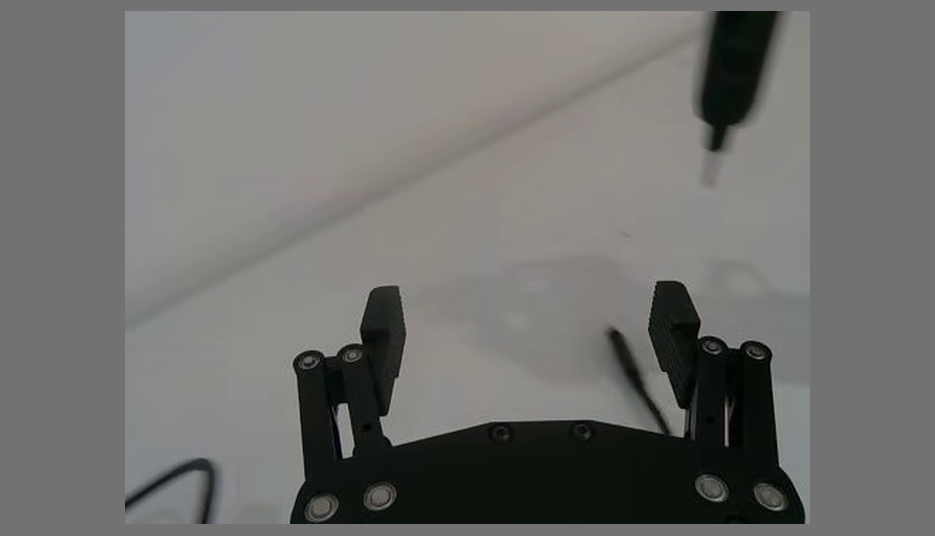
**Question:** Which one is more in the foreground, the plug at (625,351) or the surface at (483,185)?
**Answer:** The plug at (625,351)

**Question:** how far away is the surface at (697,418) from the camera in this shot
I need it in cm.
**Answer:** 13.3 centimeters

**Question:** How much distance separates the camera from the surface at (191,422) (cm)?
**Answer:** 34.8 centimeters

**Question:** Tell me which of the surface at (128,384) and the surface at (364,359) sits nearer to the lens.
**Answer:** The surface at (364,359)

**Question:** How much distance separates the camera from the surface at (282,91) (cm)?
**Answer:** 39.7 centimeters

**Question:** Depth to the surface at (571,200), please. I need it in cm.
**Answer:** 44.0 centimeters

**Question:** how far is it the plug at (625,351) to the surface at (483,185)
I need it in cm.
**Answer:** 21.1 centimeters

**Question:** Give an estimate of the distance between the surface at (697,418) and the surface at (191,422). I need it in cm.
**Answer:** 31.5 centimeters

